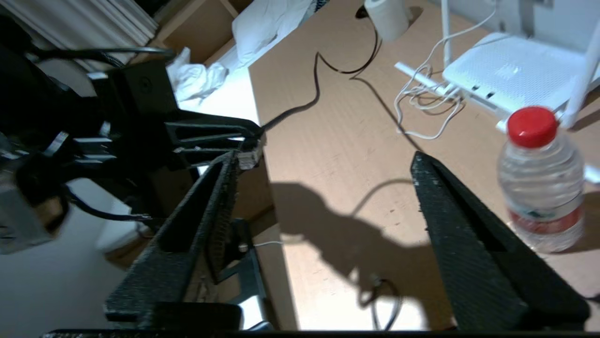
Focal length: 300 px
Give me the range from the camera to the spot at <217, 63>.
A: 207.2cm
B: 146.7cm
A

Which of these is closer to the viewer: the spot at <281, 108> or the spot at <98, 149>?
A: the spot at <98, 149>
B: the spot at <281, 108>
A

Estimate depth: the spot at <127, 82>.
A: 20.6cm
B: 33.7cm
A

